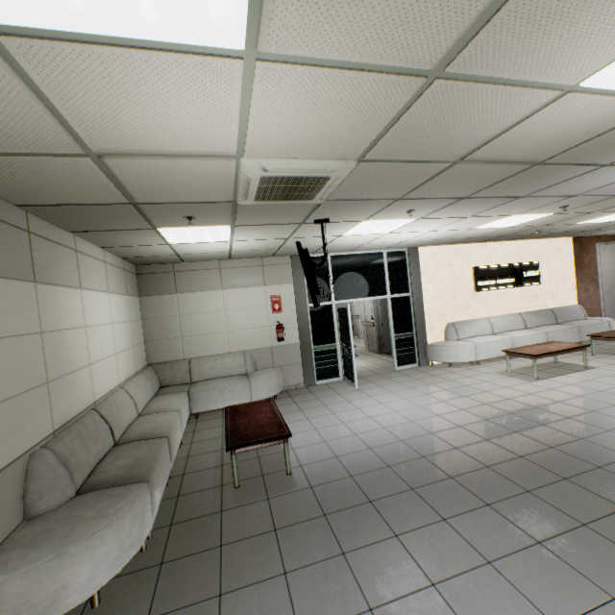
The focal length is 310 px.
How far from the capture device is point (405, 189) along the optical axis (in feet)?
11.6

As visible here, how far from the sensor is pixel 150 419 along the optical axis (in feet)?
14.9

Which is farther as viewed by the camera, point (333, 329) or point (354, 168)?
point (333, 329)

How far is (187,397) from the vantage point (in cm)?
598

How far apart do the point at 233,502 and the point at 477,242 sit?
887 centimetres

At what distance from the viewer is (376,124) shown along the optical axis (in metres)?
2.10

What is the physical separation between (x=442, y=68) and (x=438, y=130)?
66 cm

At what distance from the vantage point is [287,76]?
5.15ft

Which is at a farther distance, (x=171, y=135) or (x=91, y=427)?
(x=91, y=427)

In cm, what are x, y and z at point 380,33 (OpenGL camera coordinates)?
(32, 122, -137)

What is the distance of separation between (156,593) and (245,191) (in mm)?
3433

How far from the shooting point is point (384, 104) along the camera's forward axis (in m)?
1.89

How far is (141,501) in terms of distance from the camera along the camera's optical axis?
2.76 m

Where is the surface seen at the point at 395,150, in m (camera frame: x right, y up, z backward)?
(0.72, 1.29, -2.52)

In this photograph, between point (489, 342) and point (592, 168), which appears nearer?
point (592, 168)

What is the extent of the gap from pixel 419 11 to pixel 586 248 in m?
12.5

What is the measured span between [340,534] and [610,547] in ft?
6.88

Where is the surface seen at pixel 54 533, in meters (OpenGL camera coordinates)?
(-1.86, -1.67, -2.26)

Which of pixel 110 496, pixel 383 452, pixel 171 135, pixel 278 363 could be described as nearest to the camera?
pixel 171 135

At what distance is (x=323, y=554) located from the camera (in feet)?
8.49

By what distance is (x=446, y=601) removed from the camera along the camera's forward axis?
2104 mm

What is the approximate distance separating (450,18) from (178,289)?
6698mm

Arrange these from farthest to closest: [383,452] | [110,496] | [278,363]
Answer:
[278,363] → [383,452] → [110,496]
